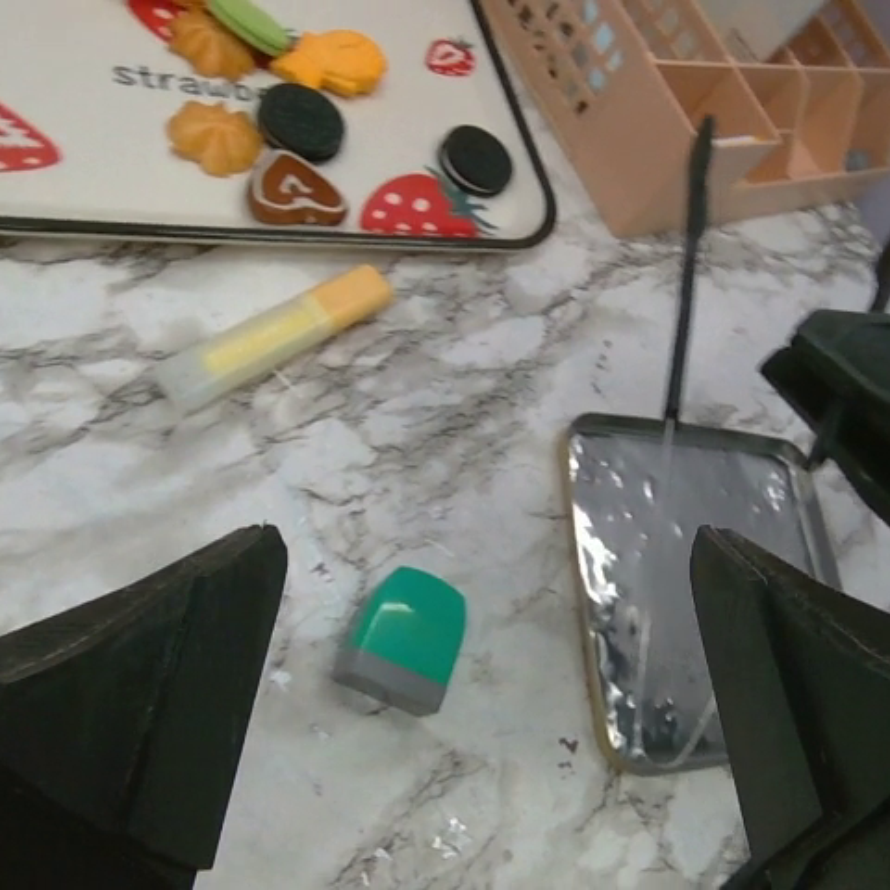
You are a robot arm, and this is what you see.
Width of the brown heart cookie seen at (x=292, y=193) please. (in millimetres) 43 millimetres
Find the depth of the orange flower cookie seen at (x=217, y=138). (in millimetres) 350 millimetres
